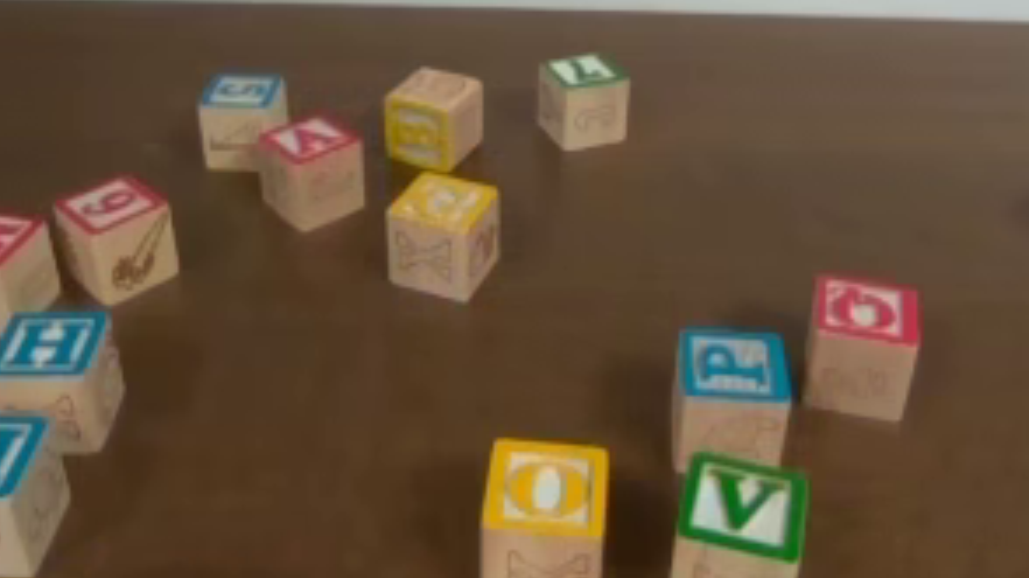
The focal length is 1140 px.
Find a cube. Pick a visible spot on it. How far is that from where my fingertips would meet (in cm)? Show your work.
Where the fingertips would meet: at (493, 563), depth ~ 9.5 cm
Cube: at (547, 478), depth ~ 29.0 cm
Forward = object depth - fingertip depth = 29.0 - 9.5 = 19.5 cm
Right of the fingertips ~ 1.2 cm
Down from the fingertips ~ 4.7 cm
Straight-line distance = sqrt(forward**2 + right**2 + down**2) = sqrt(19.5**2 + 1.2**2 + 4.7**2) = 20.1 cm
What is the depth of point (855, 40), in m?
0.596
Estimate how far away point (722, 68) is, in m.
0.566
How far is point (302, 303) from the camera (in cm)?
40.0
